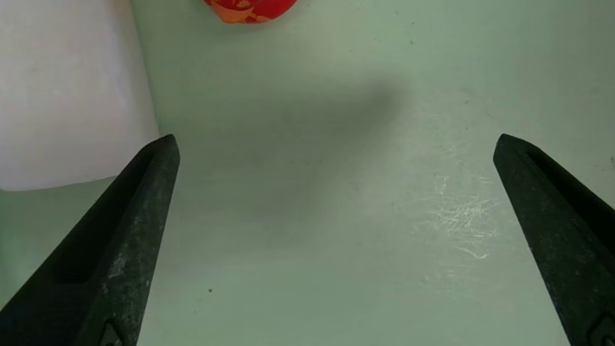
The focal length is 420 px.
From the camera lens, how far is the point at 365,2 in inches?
6.58

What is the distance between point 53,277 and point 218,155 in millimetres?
108

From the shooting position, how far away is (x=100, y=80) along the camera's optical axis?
14.6 cm

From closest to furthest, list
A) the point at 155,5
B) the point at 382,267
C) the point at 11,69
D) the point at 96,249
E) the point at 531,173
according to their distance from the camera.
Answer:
the point at 96,249
the point at 531,173
the point at 11,69
the point at 155,5
the point at 382,267

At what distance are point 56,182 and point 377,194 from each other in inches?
4.98

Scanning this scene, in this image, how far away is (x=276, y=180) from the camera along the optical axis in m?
0.18

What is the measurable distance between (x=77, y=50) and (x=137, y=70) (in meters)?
0.02

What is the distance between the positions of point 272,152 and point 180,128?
0.04 meters

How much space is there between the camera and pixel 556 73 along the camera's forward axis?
0.567 ft

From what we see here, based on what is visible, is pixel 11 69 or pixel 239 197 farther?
pixel 239 197

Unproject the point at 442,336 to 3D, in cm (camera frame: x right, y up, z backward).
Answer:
(6.2, -7.5, -19.6)

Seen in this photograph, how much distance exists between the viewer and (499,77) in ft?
0.57

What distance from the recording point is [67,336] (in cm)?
6.4

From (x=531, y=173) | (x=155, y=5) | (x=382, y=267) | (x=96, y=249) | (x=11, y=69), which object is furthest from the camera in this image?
(x=382, y=267)

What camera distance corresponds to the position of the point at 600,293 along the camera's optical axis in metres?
0.08

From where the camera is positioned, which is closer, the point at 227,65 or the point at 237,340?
the point at 227,65

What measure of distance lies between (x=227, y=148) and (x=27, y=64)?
3.04 inches

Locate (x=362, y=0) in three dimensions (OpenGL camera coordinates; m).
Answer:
(0.022, 0.069, -0.167)

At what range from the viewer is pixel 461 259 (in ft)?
0.62

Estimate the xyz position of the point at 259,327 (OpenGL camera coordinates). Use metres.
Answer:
(-0.022, -0.070, -0.194)

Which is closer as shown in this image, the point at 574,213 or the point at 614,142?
the point at 574,213

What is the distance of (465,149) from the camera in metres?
0.18

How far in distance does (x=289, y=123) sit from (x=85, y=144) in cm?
7.8
